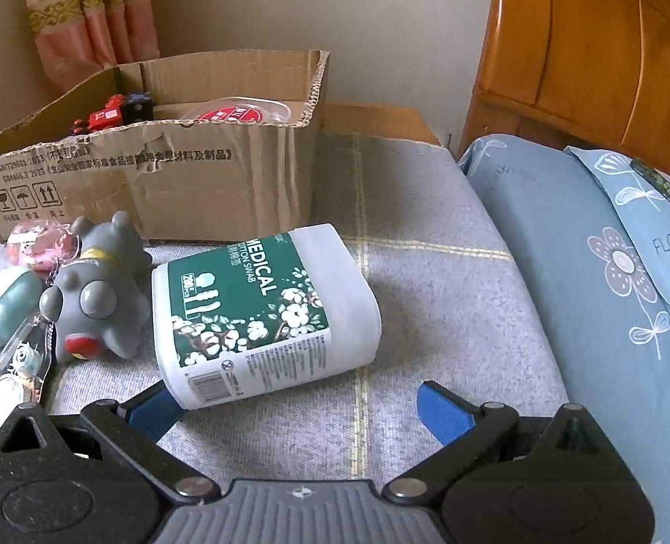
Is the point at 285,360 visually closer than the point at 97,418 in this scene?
No

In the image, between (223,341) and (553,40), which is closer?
(223,341)

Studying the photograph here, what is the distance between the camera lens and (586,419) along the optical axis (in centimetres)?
7.4

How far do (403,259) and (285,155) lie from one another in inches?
3.71

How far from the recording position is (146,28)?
544 millimetres

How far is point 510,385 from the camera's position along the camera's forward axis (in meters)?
0.16

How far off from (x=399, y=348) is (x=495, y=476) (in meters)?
0.12

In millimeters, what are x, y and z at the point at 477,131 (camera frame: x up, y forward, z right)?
(297, 681, 304)

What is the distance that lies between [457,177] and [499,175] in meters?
0.31

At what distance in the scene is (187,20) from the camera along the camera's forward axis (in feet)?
2.27

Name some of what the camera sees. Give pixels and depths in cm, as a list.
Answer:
- pale green round case (6, 307): 13.9 cm
- cardboard box (159, 178): 17.1 cm
- grey rubber dog toy (103, 295): 13.3 cm
- checked blanket (436, 280): 20.6 cm
- red label (239, 109): 22.3 cm

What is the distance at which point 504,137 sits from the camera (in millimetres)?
631

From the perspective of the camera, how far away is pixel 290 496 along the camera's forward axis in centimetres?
5.2

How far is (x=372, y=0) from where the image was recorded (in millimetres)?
651

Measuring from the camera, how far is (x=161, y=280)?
0.14 metres

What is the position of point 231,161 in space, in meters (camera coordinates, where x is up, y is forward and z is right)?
(0.055, 0.166, -0.049)

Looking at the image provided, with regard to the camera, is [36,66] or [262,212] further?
[36,66]

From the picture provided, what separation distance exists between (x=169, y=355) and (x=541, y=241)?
46.0cm
